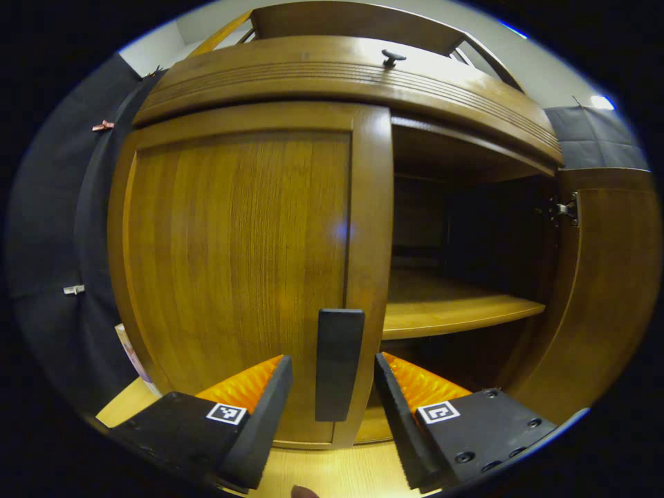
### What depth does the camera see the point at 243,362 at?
170 mm.

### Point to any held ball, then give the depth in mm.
Not in frame.

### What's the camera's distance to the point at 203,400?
64 mm.

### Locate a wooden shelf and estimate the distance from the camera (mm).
449,311, 224 mm

